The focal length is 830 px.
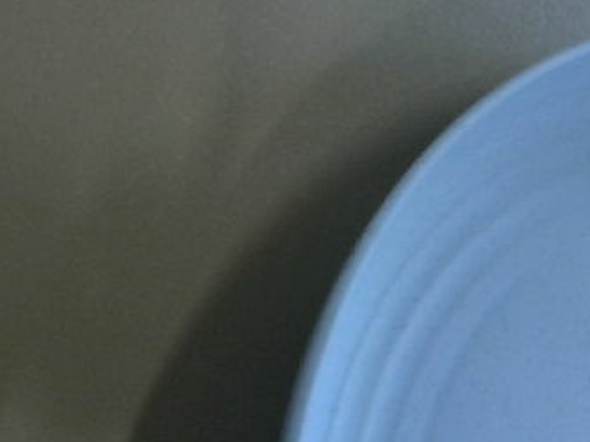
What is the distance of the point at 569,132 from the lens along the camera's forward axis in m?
0.19

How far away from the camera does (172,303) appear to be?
6.51 inches

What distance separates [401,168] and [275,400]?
0.06m

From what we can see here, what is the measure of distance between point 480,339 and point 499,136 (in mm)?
45

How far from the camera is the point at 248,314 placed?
0.567 feet

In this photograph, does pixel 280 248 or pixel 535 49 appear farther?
pixel 535 49

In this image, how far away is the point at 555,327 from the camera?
20.1 centimetres

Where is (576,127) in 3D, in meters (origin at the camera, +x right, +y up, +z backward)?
(0.063, 0.021, -0.193)

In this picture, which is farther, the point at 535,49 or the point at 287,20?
the point at 535,49

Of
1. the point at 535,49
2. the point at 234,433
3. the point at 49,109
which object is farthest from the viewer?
the point at 535,49

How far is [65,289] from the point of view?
0.16m

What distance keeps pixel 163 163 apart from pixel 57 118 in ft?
0.07

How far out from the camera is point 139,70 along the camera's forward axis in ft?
0.52

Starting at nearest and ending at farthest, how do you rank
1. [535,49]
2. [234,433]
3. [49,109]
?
1. [49,109]
2. [234,433]
3. [535,49]

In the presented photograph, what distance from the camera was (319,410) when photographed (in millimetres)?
171

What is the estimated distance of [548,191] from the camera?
196 mm

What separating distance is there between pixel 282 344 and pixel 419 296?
31 millimetres

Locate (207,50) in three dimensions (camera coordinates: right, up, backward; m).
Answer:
(-0.017, 0.034, -0.163)

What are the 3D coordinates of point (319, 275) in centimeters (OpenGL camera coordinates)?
(0.5, -1.1, -17.9)

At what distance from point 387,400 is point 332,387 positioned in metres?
0.01

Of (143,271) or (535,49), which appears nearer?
(143,271)

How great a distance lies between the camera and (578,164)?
198 millimetres
